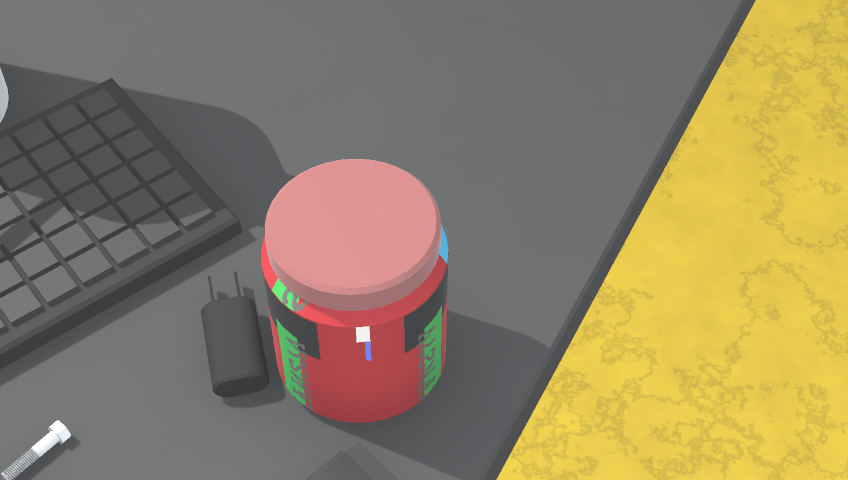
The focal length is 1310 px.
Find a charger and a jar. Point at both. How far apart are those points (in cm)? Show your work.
Charger: pixel (234, 345), depth ~ 60.6 cm
Jar: pixel (356, 289), depth ~ 52.1 cm
Difference across the image ~ 6.7 cm
Depth difference = 60.6 - 52.1 = 8.5 cm
Distance = sqrt(difference across the image**2 + depth difference**2) = sqrt(6.7**2 + 8.5**2) = 10.8 cm
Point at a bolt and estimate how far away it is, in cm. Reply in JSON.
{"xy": [38, 450], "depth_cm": 58.1}
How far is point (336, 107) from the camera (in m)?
0.72
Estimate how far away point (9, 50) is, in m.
0.75
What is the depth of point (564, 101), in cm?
72.8
